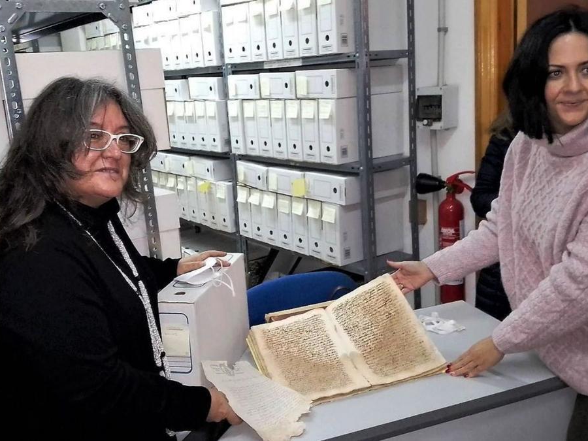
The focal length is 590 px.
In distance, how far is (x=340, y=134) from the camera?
2529mm

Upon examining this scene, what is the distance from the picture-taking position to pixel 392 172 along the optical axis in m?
2.76

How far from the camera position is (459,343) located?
4.74ft

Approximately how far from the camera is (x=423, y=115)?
2.56 meters

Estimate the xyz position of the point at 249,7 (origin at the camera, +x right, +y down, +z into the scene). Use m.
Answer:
(-0.21, -1.00, 2.77)

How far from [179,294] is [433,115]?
1.64 metres

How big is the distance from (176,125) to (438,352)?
2614 mm

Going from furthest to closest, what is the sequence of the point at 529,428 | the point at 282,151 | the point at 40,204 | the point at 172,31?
1. the point at 172,31
2. the point at 282,151
3. the point at 529,428
4. the point at 40,204

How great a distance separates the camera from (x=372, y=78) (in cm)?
256

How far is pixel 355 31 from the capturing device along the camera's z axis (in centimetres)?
242

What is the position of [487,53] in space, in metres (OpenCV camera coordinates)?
(0.76, -0.66, 2.31)

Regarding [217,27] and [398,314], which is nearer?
[398,314]

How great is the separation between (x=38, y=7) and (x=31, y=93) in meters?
0.20

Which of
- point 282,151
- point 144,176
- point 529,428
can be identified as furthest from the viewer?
point 282,151

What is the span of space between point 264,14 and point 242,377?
1.94 metres

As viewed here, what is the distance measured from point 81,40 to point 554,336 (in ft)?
13.7

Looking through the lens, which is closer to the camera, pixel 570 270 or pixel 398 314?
pixel 570 270

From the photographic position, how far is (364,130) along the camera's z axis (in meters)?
2.53

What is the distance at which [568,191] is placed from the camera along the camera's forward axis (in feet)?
3.58

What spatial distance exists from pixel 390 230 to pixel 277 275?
3.66ft

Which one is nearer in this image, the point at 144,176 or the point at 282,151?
the point at 144,176

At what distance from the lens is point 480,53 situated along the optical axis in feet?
7.65

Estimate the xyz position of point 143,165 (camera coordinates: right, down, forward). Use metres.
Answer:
(-0.31, -0.11, 1.22)
